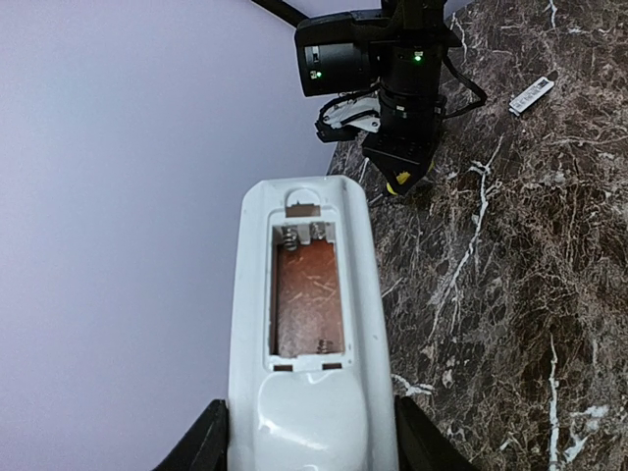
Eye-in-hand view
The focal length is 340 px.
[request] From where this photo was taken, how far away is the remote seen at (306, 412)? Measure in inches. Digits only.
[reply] 3.1
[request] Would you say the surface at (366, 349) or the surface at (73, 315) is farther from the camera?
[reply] surface at (73, 315)
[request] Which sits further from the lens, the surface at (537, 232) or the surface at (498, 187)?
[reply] surface at (498, 187)
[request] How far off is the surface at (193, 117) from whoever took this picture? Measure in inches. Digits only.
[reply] 23.0
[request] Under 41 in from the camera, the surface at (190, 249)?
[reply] yes
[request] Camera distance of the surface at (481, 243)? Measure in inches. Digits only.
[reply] 11.4
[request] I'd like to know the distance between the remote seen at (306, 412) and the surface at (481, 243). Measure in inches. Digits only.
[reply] 10.7
